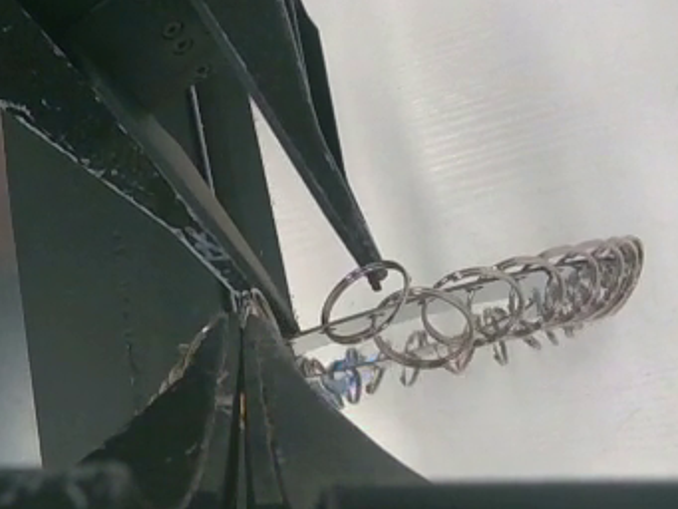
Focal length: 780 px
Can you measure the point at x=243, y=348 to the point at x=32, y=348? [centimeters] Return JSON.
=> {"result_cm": 36.6}
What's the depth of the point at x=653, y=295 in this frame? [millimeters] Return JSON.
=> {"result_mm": 379}
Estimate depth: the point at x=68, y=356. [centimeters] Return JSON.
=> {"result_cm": 44.0}
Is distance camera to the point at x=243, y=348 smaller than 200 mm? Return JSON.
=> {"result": true}
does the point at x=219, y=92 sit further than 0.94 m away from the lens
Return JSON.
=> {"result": false}
